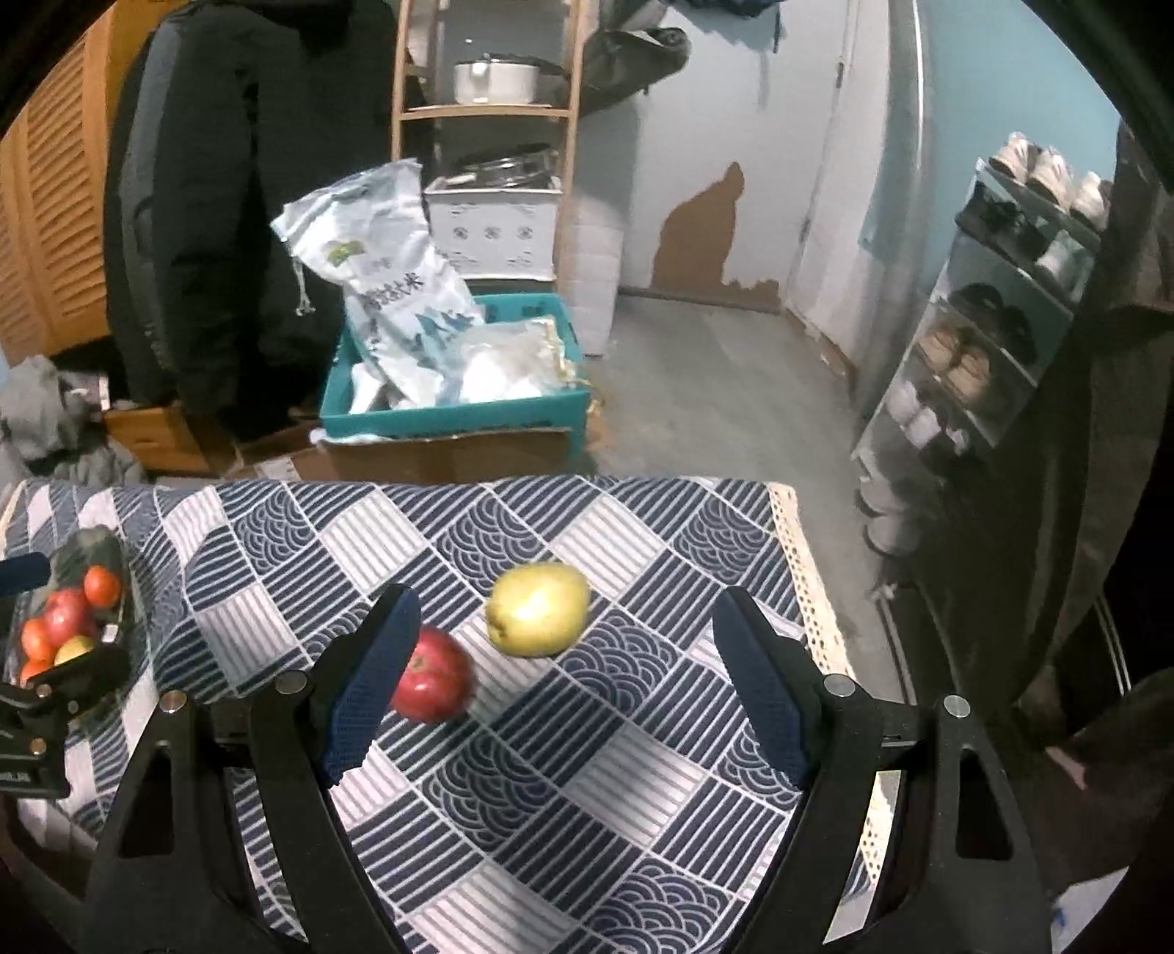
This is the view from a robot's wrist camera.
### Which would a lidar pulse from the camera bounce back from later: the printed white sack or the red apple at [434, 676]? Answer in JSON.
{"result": "the printed white sack"}

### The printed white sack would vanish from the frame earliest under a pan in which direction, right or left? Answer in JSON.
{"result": "right"}

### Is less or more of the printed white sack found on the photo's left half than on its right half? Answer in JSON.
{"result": "more"}

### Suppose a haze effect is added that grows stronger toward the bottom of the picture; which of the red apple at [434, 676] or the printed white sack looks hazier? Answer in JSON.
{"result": "the red apple"}

